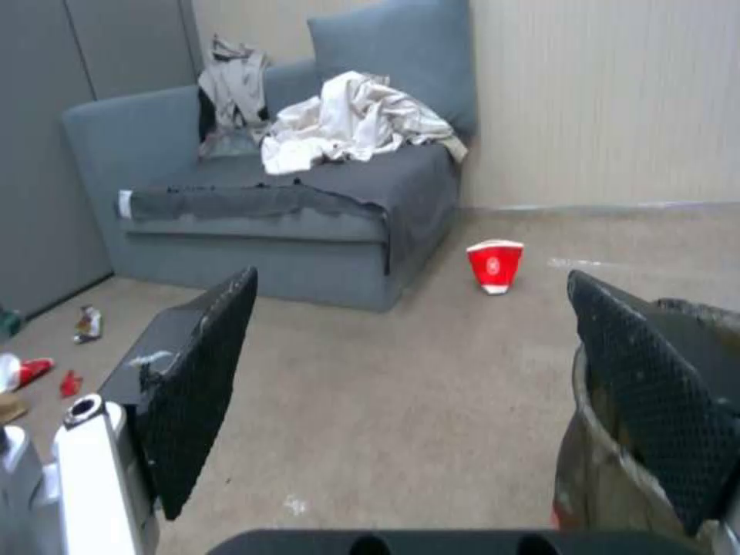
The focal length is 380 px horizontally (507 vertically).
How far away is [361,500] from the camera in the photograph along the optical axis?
61.8 centimetres

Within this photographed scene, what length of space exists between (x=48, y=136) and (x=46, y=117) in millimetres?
52

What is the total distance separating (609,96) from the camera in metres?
1.334

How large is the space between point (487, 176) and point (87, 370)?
148.7cm

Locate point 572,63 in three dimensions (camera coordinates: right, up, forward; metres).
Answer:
(0.720, 0.580, 1.349)

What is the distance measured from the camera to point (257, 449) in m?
0.739

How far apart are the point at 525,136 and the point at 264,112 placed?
1136 millimetres

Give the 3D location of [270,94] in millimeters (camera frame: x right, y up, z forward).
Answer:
(-451, 631, 1713)

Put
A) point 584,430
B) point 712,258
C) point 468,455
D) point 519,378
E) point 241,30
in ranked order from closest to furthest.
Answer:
point 584,430 < point 468,455 < point 519,378 < point 712,258 < point 241,30

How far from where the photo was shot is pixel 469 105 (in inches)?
56.94

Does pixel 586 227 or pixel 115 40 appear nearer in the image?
pixel 586 227

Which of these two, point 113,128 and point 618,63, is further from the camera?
point 113,128

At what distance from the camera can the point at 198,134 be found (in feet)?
6.064

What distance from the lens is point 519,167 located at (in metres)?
1.521

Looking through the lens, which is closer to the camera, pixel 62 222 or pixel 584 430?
pixel 584 430

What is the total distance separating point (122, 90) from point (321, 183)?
1206mm

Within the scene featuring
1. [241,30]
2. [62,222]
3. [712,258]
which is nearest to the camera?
[712,258]

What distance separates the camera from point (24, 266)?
1.436 meters

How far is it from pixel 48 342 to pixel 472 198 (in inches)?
63.52

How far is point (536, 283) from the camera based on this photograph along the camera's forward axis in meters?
1.091

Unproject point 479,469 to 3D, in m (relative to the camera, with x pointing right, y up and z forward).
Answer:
(0.184, -0.241, 0.642)

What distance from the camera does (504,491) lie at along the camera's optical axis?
0.614 meters

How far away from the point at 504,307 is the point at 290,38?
1.357 metres
